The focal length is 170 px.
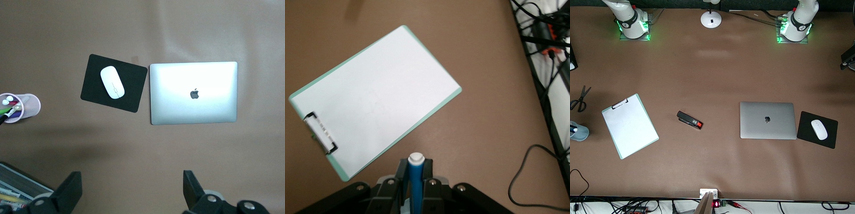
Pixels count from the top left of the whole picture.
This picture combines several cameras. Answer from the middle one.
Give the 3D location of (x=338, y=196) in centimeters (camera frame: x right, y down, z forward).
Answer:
(-5.4, 5.3, 10.2)

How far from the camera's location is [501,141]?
1.203 feet

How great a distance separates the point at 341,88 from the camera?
0.376m

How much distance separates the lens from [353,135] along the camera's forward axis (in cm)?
35.1

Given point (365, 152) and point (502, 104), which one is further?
point (502, 104)

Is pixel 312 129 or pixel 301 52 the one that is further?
pixel 301 52

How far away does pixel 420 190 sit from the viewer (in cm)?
15.9

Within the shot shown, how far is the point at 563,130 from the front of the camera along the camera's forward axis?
1.269ft

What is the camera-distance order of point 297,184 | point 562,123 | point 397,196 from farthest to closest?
point 562,123 > point 297,184 > point 397,196

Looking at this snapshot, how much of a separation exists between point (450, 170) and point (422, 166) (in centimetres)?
21.2

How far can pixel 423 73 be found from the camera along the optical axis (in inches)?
15.59

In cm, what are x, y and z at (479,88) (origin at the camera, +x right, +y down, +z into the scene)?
(11.6, -4.4, 39.6)

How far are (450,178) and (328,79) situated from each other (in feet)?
1.104

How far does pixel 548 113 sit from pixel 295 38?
616mm

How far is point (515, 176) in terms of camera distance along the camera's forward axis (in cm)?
34.8

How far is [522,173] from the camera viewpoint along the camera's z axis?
0.351 meters

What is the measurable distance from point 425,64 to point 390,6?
0.188 meters

